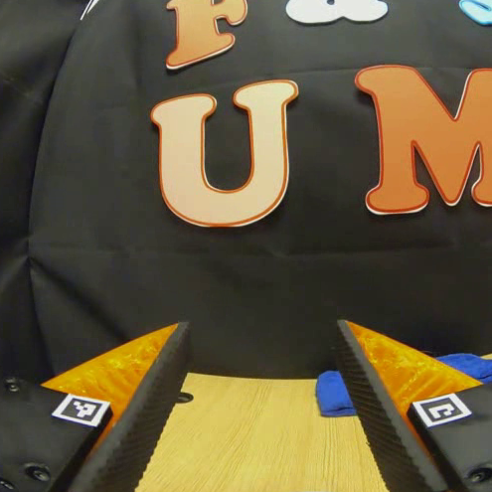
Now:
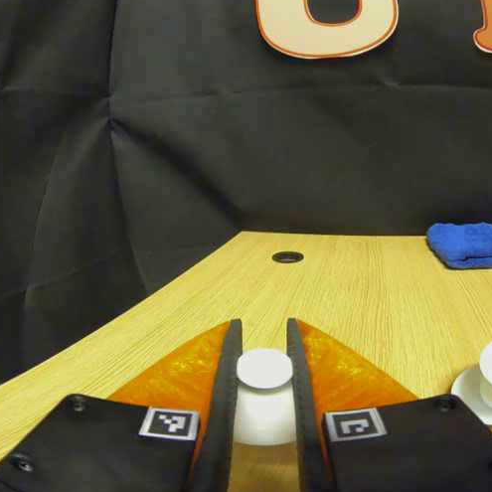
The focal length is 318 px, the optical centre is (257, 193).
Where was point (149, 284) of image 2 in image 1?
hidden
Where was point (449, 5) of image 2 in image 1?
[344, 161]
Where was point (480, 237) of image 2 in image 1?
hidden
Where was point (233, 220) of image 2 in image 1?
hidden
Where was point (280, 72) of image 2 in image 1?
[178, 234]
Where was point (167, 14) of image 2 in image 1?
[83, 159]
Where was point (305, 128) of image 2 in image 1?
[198, 287]
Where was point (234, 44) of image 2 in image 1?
[139, 199]
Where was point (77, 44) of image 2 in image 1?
[0, 184]
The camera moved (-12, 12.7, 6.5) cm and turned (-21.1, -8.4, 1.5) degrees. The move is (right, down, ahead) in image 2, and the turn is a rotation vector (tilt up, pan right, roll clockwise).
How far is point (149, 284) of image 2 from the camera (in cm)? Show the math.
Same point in image 1: hidden, so can't triangulate
Estimated depth ≈ 74.6 cm
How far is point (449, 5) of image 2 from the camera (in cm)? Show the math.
Same point in image 1: (344, 161)
Lens distortion: too large to triangulate
Estimated depth ≈ 41.6 cm
